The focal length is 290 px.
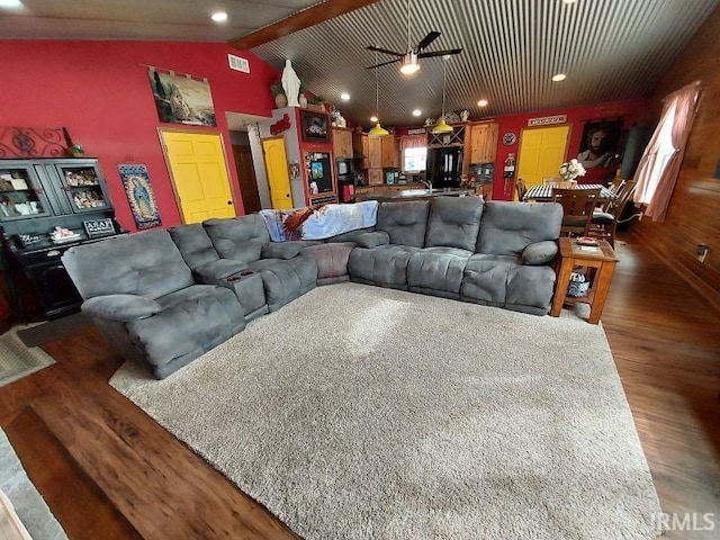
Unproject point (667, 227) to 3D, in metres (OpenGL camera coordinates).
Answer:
(4.03, 0.55, -3.79)

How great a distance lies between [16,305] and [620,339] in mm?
5557

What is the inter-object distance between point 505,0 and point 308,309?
177 inches

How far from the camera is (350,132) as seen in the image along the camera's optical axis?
7348mm

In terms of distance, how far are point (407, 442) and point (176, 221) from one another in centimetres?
438

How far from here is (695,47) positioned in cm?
374

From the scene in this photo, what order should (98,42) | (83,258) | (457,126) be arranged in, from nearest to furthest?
1. (83,258)
2. (98,42)
3. (457,126)

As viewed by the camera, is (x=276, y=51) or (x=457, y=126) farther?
(x=457, y=126)

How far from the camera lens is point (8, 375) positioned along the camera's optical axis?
2178 mm

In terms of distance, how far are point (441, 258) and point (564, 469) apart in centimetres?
191

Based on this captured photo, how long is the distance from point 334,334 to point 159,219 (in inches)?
132

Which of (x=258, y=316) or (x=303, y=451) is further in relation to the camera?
(x=258, y=316)

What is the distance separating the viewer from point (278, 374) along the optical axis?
6.47 ft

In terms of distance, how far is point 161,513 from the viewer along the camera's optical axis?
1215mm

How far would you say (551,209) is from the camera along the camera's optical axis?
2.73m

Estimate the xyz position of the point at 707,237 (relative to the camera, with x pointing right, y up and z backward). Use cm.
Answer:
(350, 32, -292)

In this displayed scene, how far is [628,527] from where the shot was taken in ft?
3.51

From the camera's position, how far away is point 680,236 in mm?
3438

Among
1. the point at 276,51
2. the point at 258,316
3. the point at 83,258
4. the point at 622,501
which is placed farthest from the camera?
the point at 276,51

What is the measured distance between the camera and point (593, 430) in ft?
4.75

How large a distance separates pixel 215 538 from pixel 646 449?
6.31 feet

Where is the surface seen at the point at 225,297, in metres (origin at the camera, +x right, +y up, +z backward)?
(-1.10, -0.23, -2.36)

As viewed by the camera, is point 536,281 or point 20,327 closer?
point 536,281
